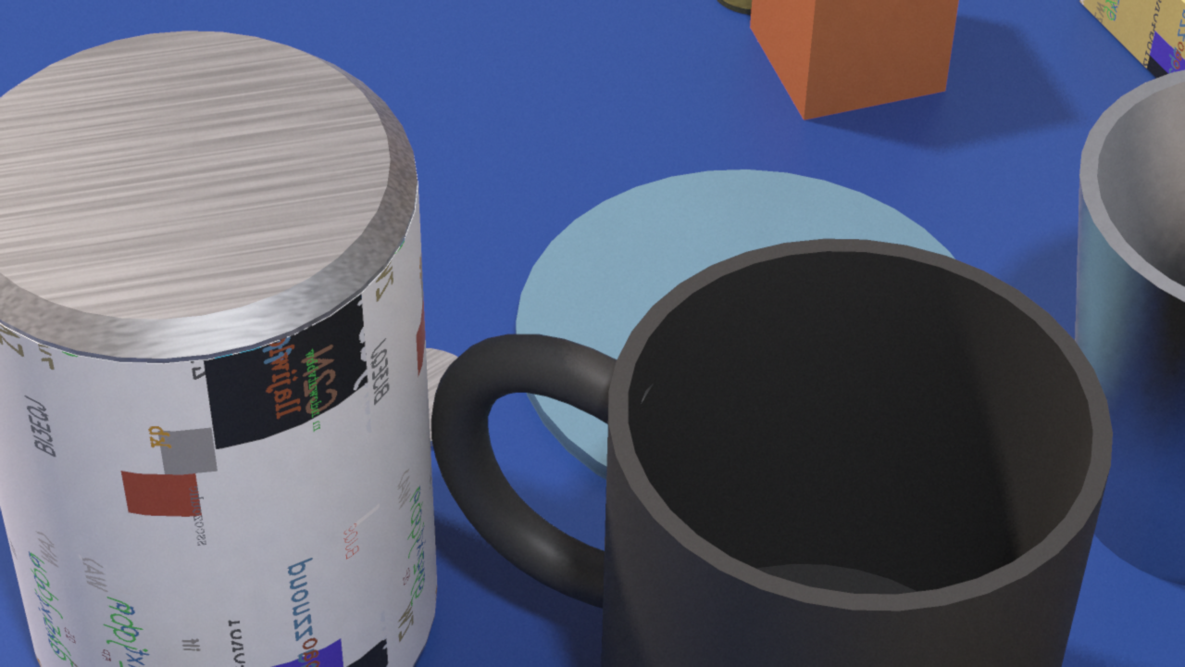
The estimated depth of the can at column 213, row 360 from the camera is 36.5cm.
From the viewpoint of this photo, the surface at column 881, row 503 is 45.4cm away.
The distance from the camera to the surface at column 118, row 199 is 38.1cm.
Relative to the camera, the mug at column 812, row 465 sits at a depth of 44.9cm.
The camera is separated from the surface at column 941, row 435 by 43.5cm.
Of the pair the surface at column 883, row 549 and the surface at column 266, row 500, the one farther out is the surface at column 883, row 549.
